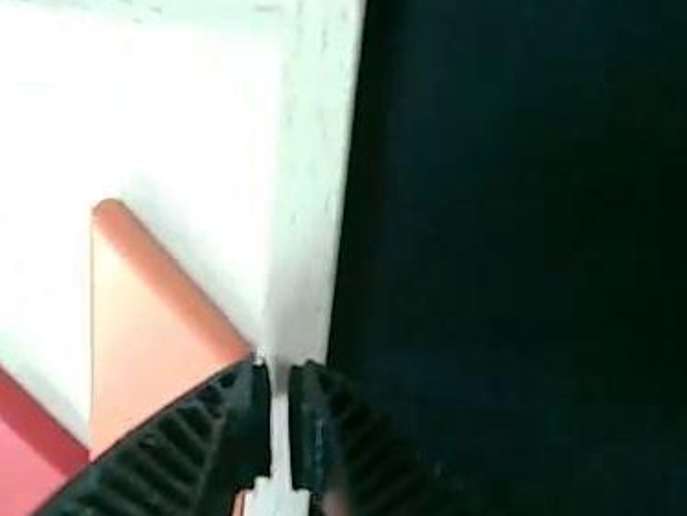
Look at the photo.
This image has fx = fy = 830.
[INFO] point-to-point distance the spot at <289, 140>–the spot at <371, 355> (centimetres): 3.8
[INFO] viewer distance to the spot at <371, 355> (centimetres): 13.4
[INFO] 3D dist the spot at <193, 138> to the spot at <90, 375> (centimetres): 4.2
